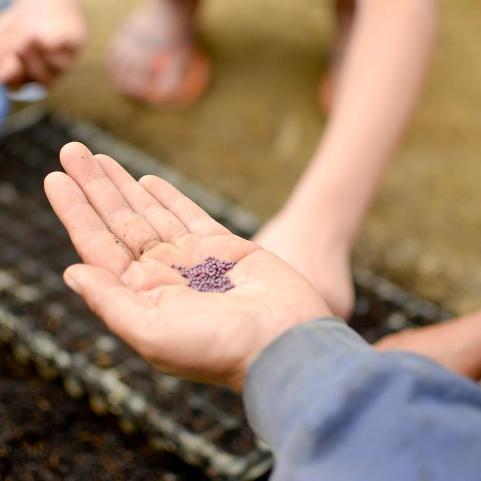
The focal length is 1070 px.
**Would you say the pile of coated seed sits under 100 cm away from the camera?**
Yes.

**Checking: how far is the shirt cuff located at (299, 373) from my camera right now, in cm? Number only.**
62.5

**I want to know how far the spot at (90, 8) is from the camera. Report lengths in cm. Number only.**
168.1

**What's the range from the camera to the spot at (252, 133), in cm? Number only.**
140.0

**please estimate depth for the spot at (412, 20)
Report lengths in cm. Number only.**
103.8

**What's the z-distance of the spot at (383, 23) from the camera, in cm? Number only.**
103.8

